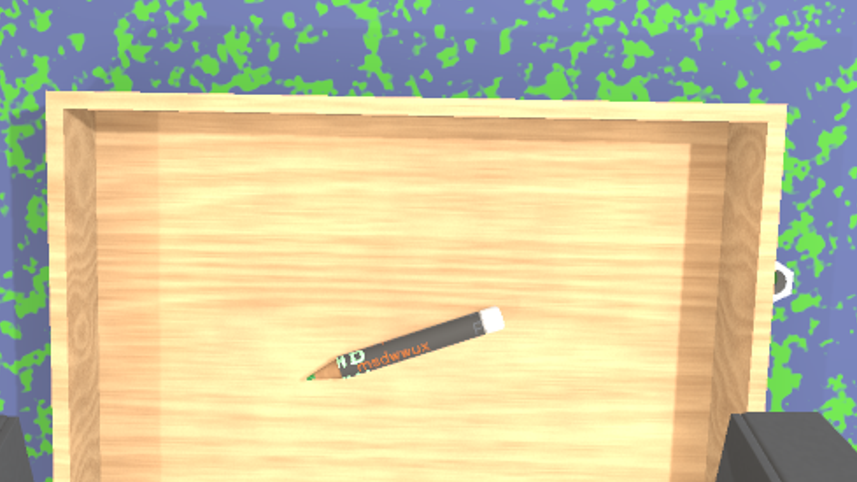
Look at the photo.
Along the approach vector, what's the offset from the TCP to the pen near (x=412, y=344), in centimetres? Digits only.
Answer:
22.7
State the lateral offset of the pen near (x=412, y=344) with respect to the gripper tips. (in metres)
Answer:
right 0.018
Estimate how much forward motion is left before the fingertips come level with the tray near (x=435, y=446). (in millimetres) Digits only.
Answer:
219
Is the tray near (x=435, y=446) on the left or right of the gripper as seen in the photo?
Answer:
right
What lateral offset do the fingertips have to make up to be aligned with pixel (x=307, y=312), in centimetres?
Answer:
left 2.7
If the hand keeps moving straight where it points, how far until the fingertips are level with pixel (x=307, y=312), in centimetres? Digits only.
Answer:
24.1
